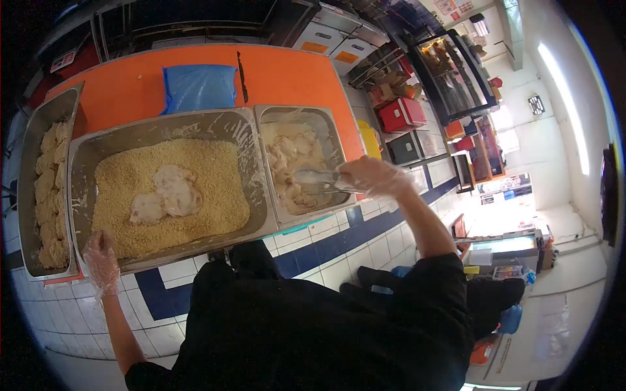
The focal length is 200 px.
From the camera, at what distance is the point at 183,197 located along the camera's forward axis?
0.434m

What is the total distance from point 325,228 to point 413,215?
4.048 feet

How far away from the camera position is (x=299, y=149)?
1.978 ft

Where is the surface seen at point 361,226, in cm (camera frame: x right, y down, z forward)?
(47.6, 27.6, 173.0)

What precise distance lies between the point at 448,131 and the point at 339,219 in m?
1.212

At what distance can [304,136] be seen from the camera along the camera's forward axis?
636 millimetres

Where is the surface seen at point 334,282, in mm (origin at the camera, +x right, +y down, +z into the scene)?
(206, 676, 1444)

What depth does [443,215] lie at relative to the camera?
231.9 cm

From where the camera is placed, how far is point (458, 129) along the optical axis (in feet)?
4.183

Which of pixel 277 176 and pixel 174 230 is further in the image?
pixel 277 176

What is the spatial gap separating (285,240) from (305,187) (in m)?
0.855

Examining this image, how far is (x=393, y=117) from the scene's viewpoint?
5.827ft

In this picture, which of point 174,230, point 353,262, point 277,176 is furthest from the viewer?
point 353,262

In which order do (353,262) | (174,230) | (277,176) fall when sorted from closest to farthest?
(174,230)
(277,176)
(353,262)

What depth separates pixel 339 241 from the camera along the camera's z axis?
5.234ft

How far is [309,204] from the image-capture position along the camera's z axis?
1.978ft

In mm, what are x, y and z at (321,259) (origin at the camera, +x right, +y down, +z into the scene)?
(100, 496, 1492)

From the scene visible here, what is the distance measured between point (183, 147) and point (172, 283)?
873 millimetres

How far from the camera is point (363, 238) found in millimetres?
1720

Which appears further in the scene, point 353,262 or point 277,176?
point 353,262

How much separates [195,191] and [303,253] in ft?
3.592

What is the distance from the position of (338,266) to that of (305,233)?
0.410m
